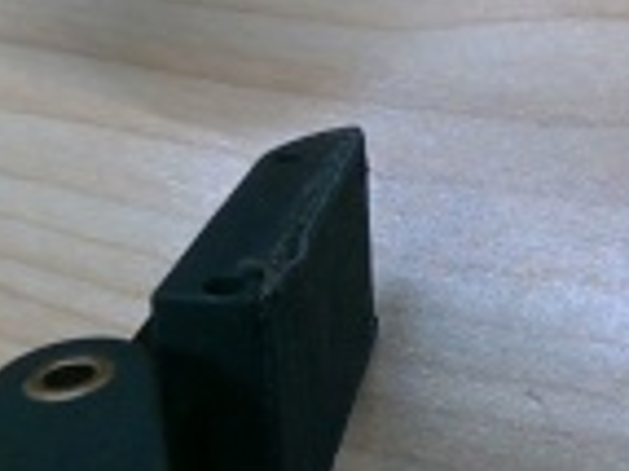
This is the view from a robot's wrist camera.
Query: How far off is pixel <521, 415> from whoever took this picture in cm? Digits only.
Result: 10.2
Query: Depth reading at pixel <525, 288> in cm? Digits only.
Result: 10.8
Query: Estimate the camera's range to pixel <437, 407>. Answer in cm. Digits only.
Result: 10.5
Query: Along the viewing direction, how far away is pixel <565, 41> in cm? Digits only.
Result: 12.2
Query: What's the range from the camera to pixel <552, 85> in cm? Digits only.
Result: 11.9
Query: Need depth of pixel <76, 327> from the camera. Answer in cm. Digits only.
Result: 11.8
Query: Let me know the depth of pixel <59, 323>. Answer in cm. Digits only.
Result: 11.9
